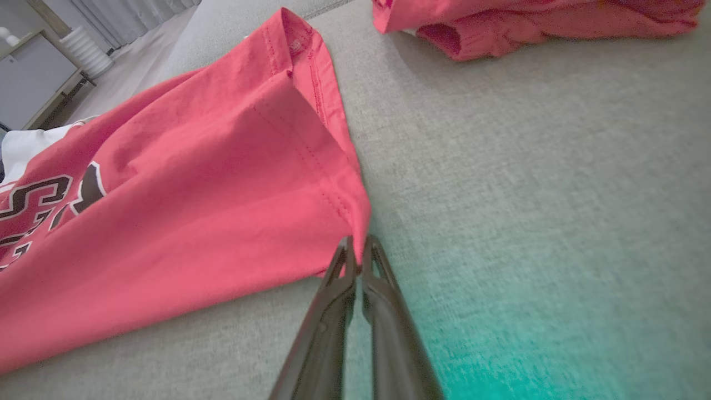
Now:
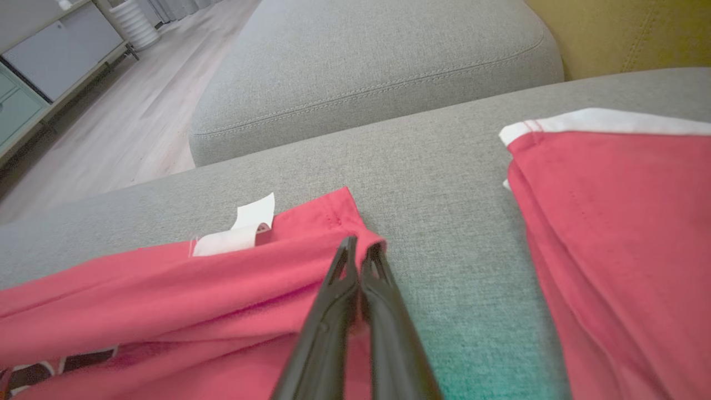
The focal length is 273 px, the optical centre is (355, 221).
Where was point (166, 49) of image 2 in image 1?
[122, 70]
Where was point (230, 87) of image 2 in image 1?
[191, 43]
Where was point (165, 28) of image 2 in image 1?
[117, 53]
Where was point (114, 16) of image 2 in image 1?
[65, 46]
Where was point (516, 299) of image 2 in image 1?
[368, 36]
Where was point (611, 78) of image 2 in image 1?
out of view
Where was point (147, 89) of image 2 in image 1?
[110, 108]
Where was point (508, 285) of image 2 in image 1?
[365, 34]
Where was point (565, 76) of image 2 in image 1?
out of view
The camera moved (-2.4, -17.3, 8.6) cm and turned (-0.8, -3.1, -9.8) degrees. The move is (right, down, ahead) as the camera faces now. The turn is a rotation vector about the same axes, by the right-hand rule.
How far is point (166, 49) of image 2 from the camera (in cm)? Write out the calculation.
Same point in image 1: (122, 70)
Lens distortion: too large to triangulate
Estimated depth ≈ 219.0 cm
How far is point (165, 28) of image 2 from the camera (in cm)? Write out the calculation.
Same point in image 1: (117, 53)
Lens distortion: too large to triangulate
Estimated depth ≈ 275.7 cm
